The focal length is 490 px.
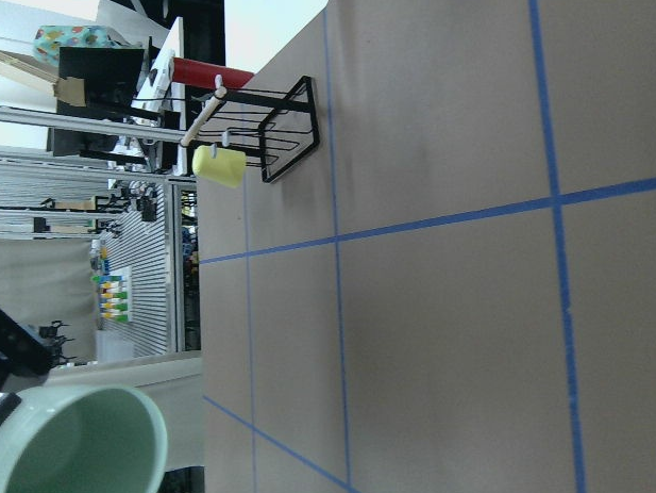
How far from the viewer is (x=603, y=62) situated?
0.426 meters

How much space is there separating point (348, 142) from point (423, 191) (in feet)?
0.656

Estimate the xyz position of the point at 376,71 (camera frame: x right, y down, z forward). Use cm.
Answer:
(7.1, -25.2, 70.6)

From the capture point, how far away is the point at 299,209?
0.924 metres

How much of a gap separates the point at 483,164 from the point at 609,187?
0.144 meters

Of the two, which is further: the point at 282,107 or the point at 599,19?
the point at 282,107

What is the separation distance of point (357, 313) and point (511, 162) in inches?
13.61

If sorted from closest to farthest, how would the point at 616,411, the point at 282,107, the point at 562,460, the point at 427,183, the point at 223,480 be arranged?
the point at 616,411
the point at 562,460
the point at 427,183
the point at 282,107
the point at 223,480

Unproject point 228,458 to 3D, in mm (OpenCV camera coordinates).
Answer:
(-260, 550, 1278)

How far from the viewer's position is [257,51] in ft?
4.432

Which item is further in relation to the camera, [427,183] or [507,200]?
[427,183]

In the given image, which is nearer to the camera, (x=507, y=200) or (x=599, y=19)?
(x=599, y=19)

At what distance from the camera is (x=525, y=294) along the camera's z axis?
496mm

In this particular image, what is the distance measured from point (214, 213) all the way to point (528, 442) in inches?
42.02

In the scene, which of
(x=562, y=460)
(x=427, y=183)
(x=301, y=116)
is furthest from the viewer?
(x=301, y=116)

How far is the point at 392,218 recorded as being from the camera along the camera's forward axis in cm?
67.9

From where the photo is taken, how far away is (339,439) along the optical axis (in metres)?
0.805

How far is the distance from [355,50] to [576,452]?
1.990 ft

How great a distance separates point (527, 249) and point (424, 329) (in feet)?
0.607

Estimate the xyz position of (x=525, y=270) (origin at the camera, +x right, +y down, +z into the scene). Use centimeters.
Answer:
(20.0, 2.5, 49.6)

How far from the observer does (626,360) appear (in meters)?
0.410

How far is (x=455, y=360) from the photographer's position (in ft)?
1.907

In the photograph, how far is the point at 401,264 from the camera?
664 millimetres
